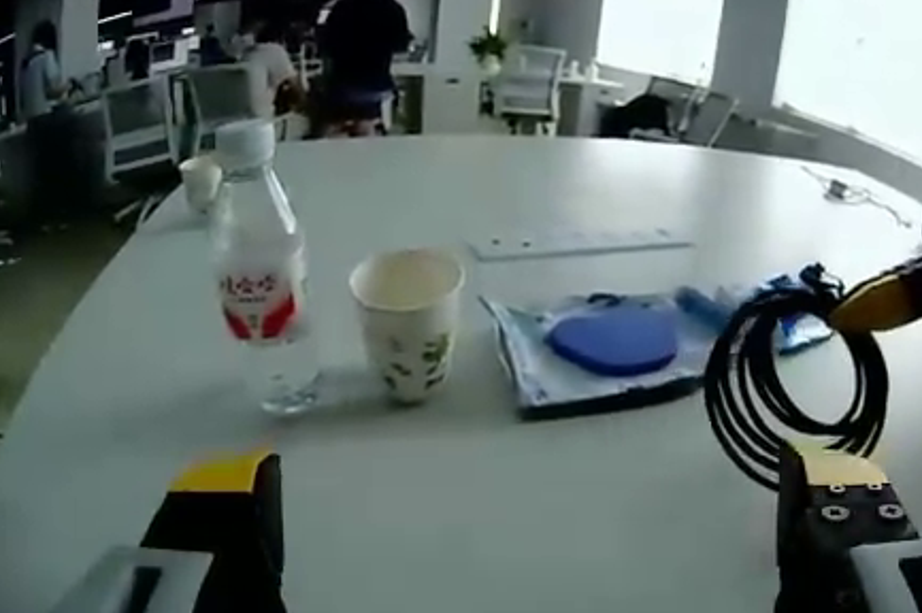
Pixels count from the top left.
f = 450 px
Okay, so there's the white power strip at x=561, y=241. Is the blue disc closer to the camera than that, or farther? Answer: Closer
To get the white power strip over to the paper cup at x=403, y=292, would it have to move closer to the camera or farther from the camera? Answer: Closer
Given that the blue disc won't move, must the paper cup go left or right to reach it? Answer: Right
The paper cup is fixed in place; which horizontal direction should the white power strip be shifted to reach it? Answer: Left
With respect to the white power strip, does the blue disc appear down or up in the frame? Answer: Down
